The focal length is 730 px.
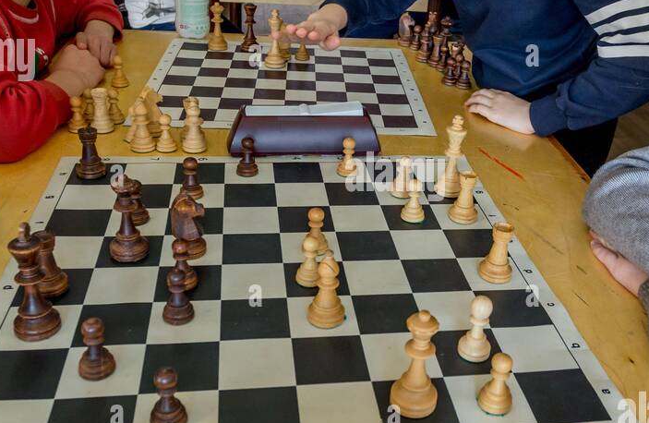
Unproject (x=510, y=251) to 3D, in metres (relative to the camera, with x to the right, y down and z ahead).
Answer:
(0.27, 0.06, 1.03)

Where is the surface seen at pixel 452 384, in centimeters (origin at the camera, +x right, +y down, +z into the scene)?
(14, 19, 78)

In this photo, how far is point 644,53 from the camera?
1352mm

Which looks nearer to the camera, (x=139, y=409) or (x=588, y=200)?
(x=139, y=409)

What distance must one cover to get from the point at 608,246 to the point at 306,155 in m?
0.55

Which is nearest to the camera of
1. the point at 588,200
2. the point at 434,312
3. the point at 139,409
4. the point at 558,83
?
the point at 139,409

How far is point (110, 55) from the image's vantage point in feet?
5.60

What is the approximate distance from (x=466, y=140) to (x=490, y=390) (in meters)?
0.73

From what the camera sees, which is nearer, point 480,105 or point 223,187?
point 223,187

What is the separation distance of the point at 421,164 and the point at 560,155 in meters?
0.29

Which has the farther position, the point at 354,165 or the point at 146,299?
the point at 354,165

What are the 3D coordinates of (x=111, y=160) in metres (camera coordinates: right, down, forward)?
(-0.36, -0.09, 1.28)

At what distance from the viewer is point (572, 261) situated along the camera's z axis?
1.01 m

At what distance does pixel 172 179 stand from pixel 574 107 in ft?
2.50

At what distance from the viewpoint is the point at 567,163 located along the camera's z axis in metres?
1.32

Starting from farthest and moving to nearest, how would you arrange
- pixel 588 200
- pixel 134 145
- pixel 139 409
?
pixel 134 145 → pixel 588 200 → pixel 139 409

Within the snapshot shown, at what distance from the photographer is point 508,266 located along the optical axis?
98 centimetres

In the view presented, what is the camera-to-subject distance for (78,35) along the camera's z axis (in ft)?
5.56

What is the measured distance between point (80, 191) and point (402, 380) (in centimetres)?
65

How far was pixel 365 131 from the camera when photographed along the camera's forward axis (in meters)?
1.30

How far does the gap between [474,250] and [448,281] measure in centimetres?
10

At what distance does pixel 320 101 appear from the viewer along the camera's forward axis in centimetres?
155

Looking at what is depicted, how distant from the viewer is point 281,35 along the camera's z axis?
175cm
